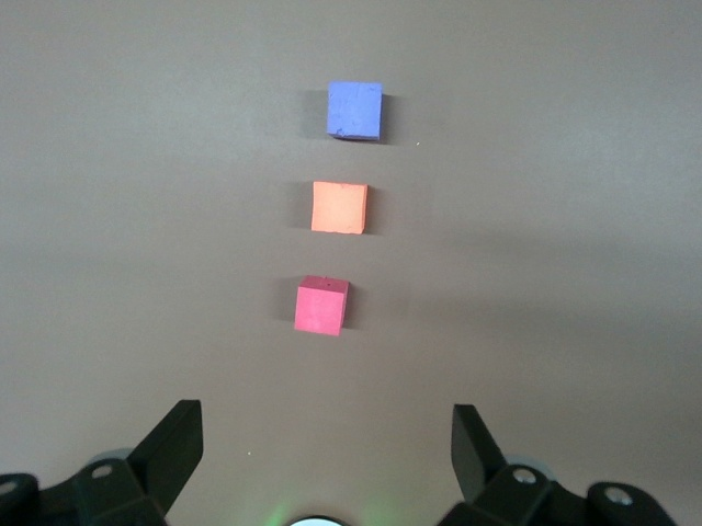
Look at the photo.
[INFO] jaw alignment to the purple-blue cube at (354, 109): right: 1.0 cm; up: 21.6 cm
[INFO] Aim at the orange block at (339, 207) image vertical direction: up
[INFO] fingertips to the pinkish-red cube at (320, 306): 38.3 cm
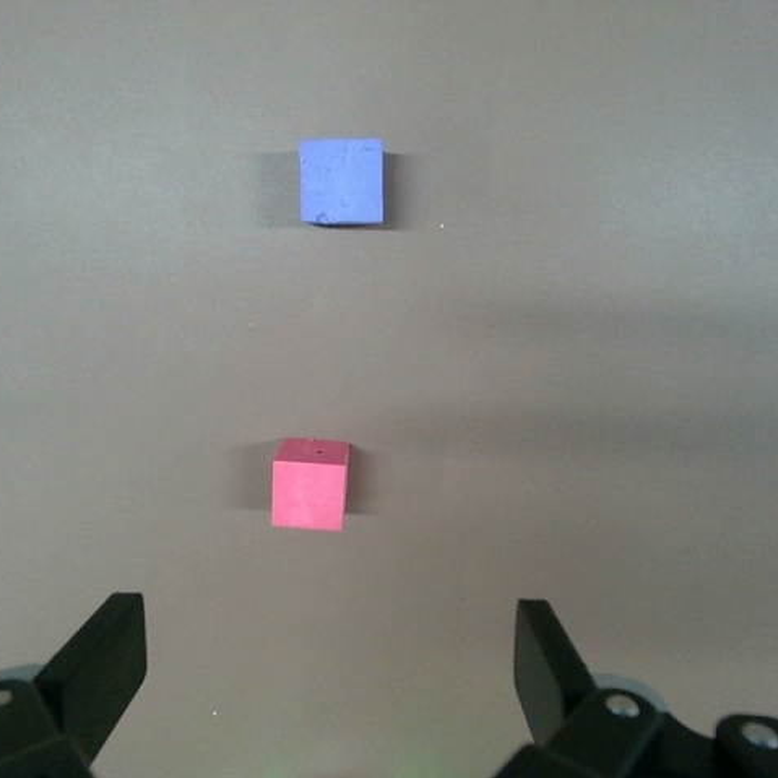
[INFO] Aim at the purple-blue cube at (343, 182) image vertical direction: up
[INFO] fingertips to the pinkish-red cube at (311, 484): 35.9 cm
